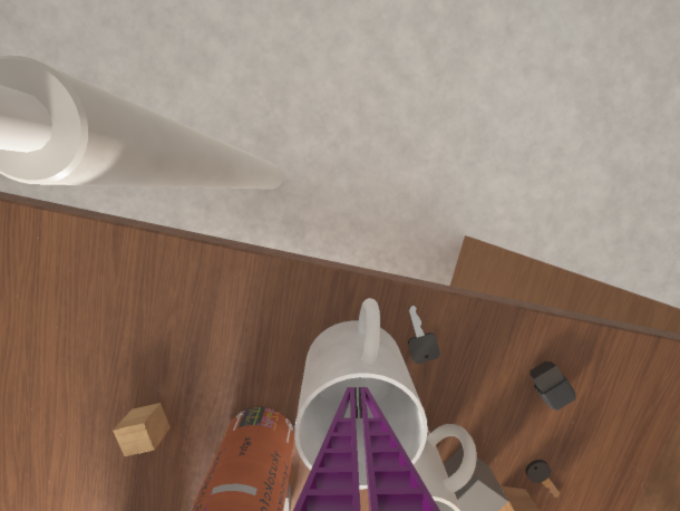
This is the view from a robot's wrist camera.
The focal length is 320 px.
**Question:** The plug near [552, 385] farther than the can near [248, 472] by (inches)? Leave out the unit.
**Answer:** 2.4

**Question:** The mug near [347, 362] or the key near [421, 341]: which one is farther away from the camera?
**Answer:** key

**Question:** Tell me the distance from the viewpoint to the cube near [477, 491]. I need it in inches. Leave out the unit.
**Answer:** 11.4

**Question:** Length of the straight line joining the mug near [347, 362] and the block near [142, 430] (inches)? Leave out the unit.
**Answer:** 8.0

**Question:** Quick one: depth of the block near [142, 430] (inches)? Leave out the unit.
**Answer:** 11.2

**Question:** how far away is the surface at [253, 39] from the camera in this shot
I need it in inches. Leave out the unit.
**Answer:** 42.1

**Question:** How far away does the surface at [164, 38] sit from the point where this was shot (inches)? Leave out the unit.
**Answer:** 41.9

